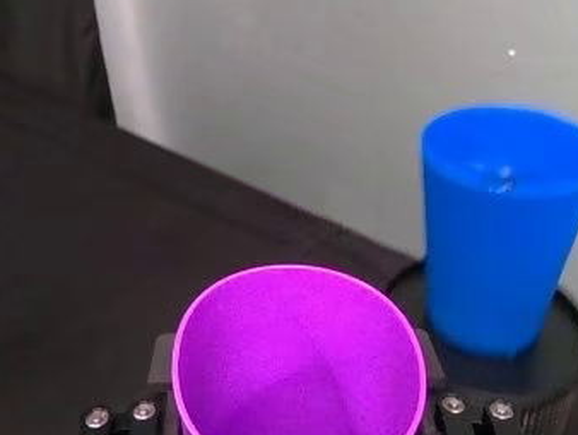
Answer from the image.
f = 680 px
Quick check: width of the blue cup seen at (510, 172)?
(A) 1.3 cm (B) 5.0 cm (C) 10.1 cm (D) 2.5 cm
B

What's nearer the camera in this picture, the purple cup seen at (298, 367) or the blue cup seen at (510, 172)?
(A) the purple cup (B) the blue cup
A

Check the length of the blue cup seen at (510, 172).
(A) 17.3 cm (B) 9.6 cm (C) 31.4 cm (D) 5.3 cm
B

